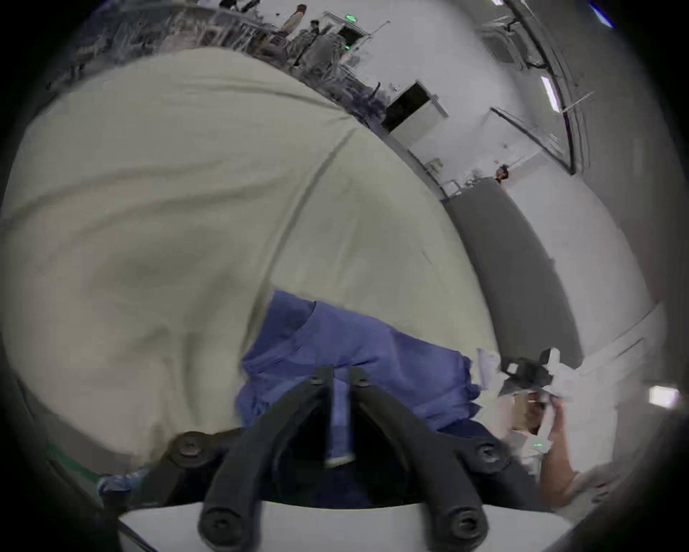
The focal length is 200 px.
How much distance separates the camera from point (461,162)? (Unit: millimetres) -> Around 6154 millimetres.
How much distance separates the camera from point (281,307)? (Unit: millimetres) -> Around 200 millimetres.
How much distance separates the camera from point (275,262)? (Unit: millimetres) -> Around 228 millimetres.
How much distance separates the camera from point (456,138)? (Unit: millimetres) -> Around 5420 millimetres.
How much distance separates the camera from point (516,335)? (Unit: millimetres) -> Around 837 millimetres.
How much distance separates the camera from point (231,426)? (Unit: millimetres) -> Around 125 millimetres.
